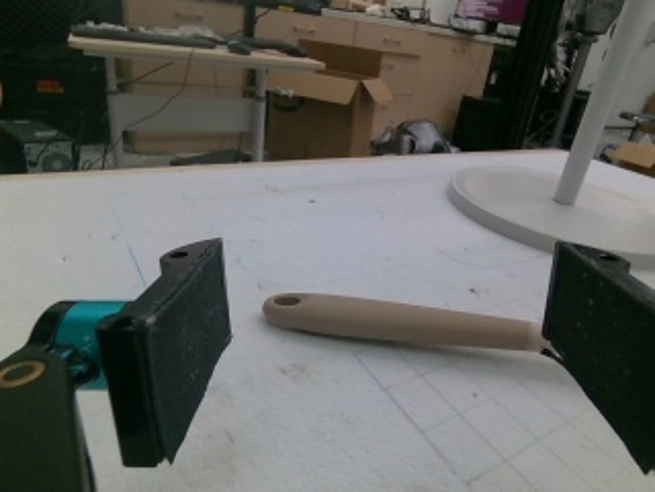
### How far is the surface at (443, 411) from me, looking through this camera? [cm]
approx. 17.8 cm

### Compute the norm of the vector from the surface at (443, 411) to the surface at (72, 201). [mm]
approx. 284 mm

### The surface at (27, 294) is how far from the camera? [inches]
approx. 8.6 in

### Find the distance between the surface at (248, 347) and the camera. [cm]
approx. 20.1 cm

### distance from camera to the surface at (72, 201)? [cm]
approx. 31.8 cm

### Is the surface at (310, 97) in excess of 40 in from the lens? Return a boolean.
true

